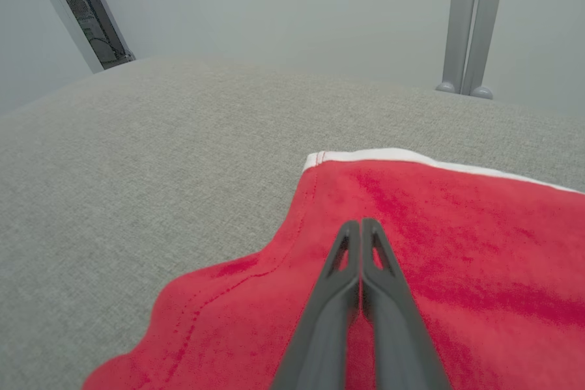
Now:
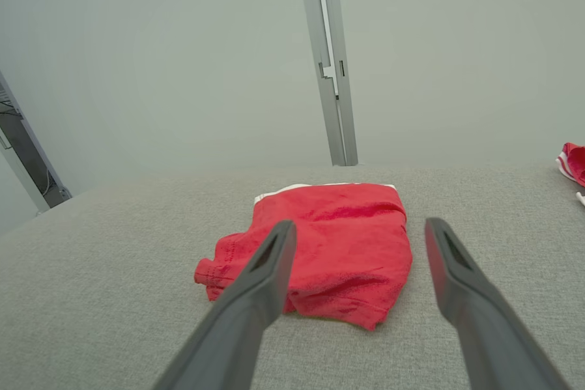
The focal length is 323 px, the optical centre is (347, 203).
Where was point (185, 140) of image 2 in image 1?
[255, 14]
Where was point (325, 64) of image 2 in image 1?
out of view
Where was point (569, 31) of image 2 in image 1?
out of view
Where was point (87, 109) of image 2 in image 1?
out of view
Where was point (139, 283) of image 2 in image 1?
[62, 291]
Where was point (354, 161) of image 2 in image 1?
[474, 87]
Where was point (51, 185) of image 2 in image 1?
[118, 48]
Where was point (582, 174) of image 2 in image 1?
out of view
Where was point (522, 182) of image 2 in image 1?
out of view
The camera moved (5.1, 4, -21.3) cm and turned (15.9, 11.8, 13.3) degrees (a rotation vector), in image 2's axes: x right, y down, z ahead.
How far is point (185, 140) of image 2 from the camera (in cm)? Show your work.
Same point in image 1: (255, 14)
Lens distortion: small
Without the rotation = (255, 14) rotated by (-15.9, -11.8, -13.3) degrees = (161, 140)
Shift in x = 161 - 185 = -24 px
Pixels from centre = 161 - 347 = -186 px
Depth = (focal length * move right - pixels from centre * move ahead) / shift = (323 * 5.1 - (-186) * (-21.3)) / (-24) = (1647.3 - 3961.8) / (-24) = -2314.5 / (-24) = 96.4 cm
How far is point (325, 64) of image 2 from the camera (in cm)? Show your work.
Same point in image 1: out of view, so can't triangulate
Depth by eye ≈ 77.2 cm
